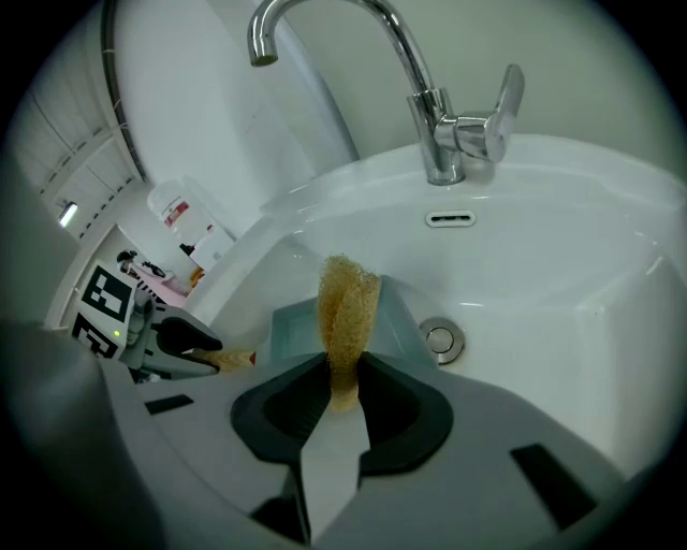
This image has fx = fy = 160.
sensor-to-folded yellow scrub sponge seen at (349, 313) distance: 10 centimeters
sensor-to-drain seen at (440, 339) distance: 19 centimeters
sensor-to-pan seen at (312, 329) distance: 26 centimeters
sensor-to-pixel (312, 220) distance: 28 centimeters
